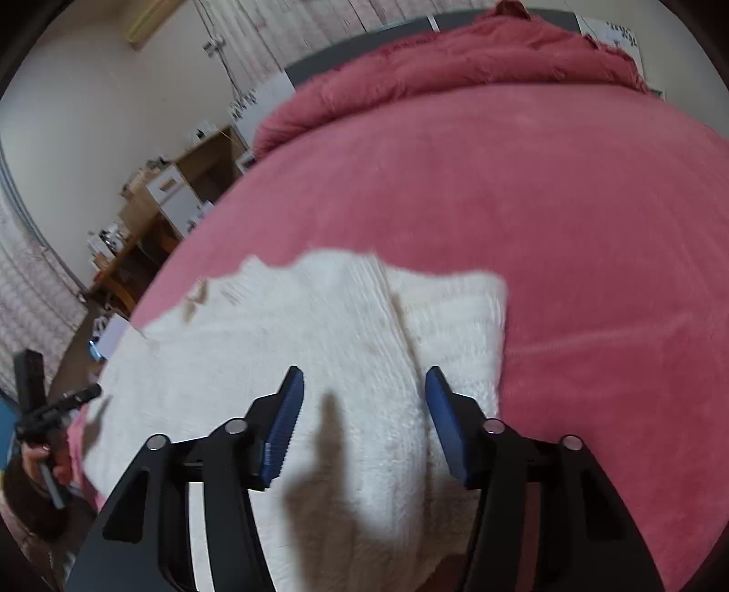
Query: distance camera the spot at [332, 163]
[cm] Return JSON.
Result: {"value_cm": 47.7}
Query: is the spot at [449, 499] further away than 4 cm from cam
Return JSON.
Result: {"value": true}
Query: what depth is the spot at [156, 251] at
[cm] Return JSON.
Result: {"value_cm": 135.9}
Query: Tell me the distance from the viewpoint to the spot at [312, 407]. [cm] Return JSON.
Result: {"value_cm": 14.4}
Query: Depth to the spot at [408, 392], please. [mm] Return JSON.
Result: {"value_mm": 127}
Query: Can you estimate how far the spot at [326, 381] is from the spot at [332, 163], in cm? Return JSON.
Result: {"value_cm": 44.9}
